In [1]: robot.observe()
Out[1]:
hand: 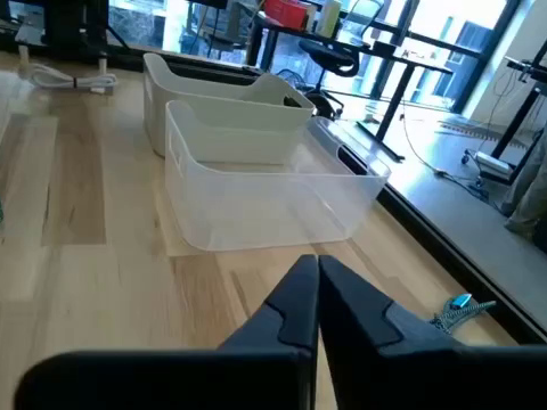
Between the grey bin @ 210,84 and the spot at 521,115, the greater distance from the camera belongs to the spot at 521,115.
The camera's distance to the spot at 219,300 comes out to 10.9 inches.
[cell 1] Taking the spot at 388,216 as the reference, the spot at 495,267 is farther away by 64.8 inches.
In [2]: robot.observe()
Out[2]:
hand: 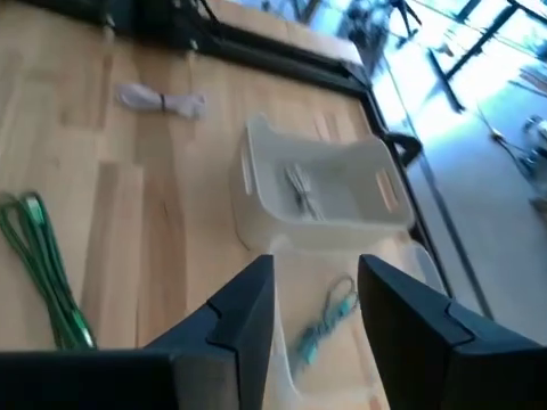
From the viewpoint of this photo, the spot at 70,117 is 15.8 inches away.
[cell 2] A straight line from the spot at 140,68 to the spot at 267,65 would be 7.7 inches long.
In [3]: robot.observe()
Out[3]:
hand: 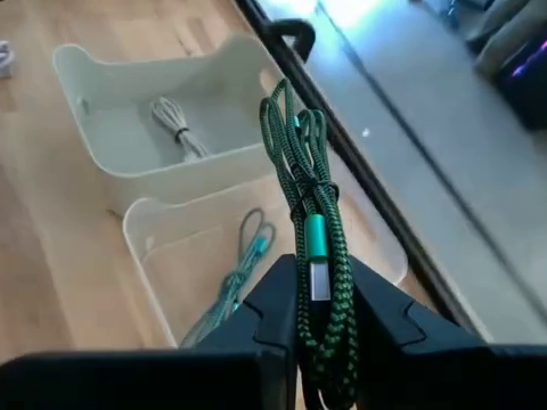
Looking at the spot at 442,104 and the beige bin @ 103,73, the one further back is the spot at 442,104.
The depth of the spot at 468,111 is 87.7 inches.
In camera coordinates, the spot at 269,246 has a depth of 14.1 inches.
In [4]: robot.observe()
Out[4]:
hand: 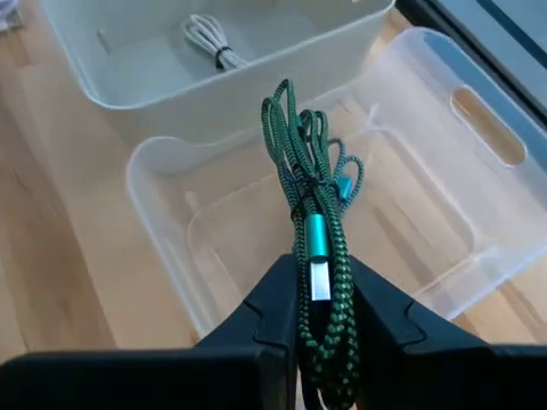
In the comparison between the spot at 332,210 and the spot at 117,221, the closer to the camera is the spot at 332,210.
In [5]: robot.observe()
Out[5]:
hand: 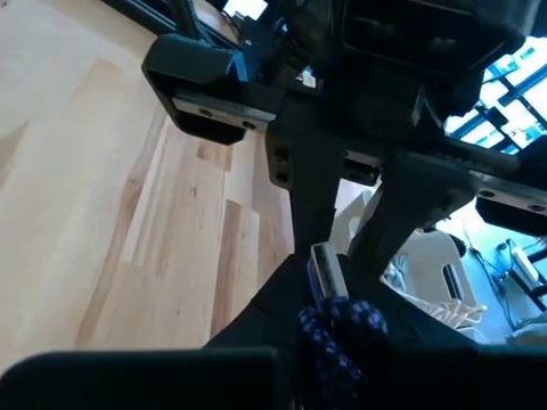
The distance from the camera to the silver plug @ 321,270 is 3.6 inches.
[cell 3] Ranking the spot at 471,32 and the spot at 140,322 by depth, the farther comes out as the spot at 471,32.
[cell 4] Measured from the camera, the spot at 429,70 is 12.0 inches away.
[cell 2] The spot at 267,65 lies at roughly 23.1 inches from the camera.
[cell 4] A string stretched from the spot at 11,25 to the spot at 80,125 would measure 4.7 inches.
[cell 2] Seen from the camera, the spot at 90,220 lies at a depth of 13.8 inches.
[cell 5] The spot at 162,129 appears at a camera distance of 16.2 inches.
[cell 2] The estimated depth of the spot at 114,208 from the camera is 14.5 inches.
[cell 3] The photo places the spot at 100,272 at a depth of 12.0 inches.
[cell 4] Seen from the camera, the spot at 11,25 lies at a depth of 12.1 inches.
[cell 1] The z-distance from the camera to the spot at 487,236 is 94.1 inches.
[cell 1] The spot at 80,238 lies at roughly 11.4 inches from the camera.
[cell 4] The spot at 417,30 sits 12.5 inches from the camera.
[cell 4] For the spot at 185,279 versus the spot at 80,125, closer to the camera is the spot at 185,279.
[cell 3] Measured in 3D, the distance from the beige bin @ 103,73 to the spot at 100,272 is 7.1 inches.
